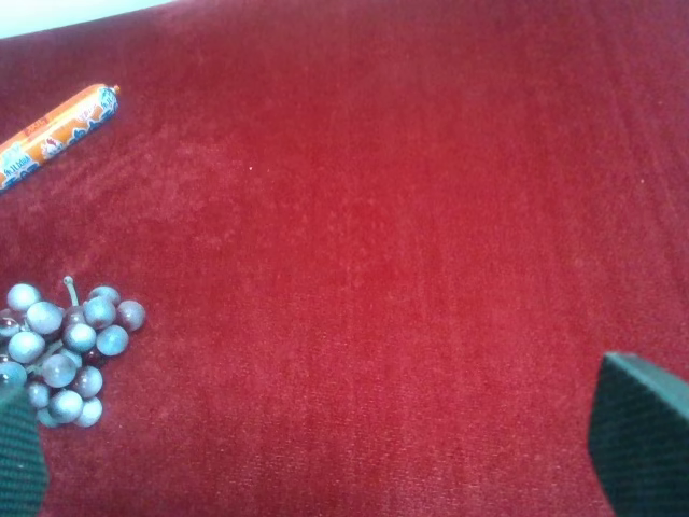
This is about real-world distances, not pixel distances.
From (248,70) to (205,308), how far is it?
22.5cm

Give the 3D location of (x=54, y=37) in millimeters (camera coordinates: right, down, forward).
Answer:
(-278, -221, 625)

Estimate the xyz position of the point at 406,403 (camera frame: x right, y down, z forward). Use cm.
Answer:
(3.2, 7.6, 38.1)

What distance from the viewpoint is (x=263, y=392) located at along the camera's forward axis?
399mm

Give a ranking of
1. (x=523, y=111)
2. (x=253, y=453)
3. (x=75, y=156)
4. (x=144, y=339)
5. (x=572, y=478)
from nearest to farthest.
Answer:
1. (x=572, y=478)
2. (x=253, y=453)
3. (x=144, y=339)
4. (x=523, y=111)
5. (x=75, y=156)

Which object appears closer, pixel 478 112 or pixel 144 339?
pixel 144 339

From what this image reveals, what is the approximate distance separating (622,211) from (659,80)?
120 mm

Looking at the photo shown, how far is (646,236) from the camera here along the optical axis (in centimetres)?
41.3

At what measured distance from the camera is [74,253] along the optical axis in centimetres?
47.8

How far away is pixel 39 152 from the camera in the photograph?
1.704ft

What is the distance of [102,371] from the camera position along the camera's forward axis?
0.423 m

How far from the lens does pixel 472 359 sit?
0.389m

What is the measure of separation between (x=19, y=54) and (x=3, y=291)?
0.268m

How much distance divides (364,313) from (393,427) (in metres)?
0.075

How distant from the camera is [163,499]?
0.375 m

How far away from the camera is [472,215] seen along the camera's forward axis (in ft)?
1.445

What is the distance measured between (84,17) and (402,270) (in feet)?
1.409

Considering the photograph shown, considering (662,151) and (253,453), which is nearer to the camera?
(253,453)

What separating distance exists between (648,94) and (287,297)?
0.957 ft

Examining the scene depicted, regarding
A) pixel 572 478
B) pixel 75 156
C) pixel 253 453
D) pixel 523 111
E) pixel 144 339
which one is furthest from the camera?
pixel 75 156

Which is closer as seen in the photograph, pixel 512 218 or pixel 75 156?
pixel 512 218

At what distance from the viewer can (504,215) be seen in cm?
43.6

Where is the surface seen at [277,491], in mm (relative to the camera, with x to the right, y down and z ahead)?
(-41, 121, 367)
